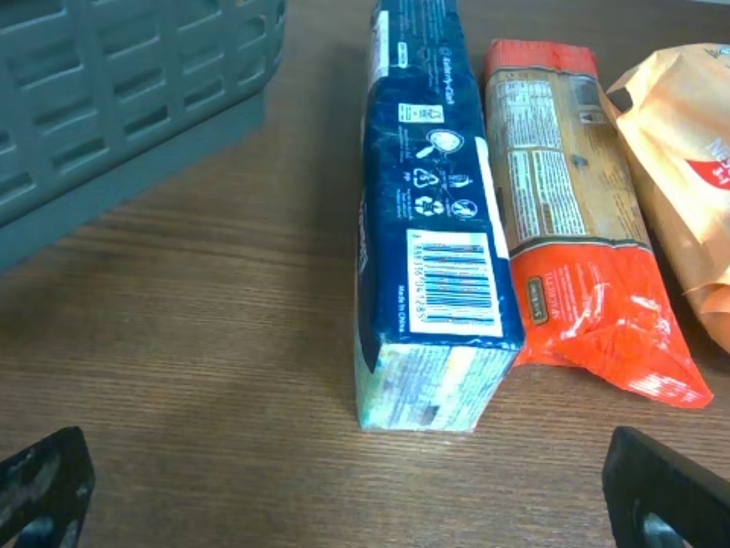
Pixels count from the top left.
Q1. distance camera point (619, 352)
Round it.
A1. 9 inches.

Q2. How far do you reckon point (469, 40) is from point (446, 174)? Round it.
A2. 11 inches.

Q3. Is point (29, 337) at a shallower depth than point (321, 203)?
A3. Yes.

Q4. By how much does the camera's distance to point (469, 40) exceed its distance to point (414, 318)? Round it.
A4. 11 inches.

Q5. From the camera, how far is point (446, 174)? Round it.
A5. 8 inches.

